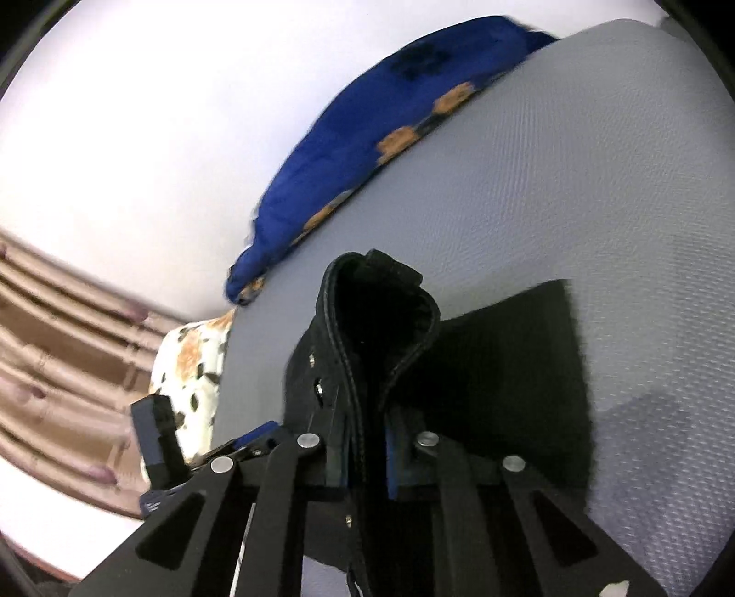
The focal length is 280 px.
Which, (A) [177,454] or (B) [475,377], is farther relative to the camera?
(A) [177,454]

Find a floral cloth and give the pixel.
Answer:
(193,368)

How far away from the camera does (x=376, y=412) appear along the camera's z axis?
0.096 meters

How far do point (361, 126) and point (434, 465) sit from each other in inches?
14.79

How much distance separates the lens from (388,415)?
94 millimetres

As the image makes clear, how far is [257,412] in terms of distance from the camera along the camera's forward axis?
0.421m

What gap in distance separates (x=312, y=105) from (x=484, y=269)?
0.393m

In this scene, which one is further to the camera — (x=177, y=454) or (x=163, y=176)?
(x=163, y=176)

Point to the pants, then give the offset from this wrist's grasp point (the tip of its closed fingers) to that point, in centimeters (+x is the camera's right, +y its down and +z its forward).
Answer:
(515, 368), offset (8.3, -0.4, 1.3)

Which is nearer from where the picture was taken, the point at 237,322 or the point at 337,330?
the point at 337,330

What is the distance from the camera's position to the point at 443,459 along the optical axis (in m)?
0.070

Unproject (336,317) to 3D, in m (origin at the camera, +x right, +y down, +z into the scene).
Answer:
(-0.010, 0.002, 0.098)

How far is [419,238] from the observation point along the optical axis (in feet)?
0.868

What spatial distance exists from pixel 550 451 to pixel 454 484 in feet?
0.297

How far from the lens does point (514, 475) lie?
6.2 centimetres

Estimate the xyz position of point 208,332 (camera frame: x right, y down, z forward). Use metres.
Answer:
(-0.475, 0.066, 0.756)

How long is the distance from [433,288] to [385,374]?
0.453 feet

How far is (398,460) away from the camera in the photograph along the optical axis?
0.074 metres

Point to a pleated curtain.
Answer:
[55, 345]

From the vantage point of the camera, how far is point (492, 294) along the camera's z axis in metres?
0.182
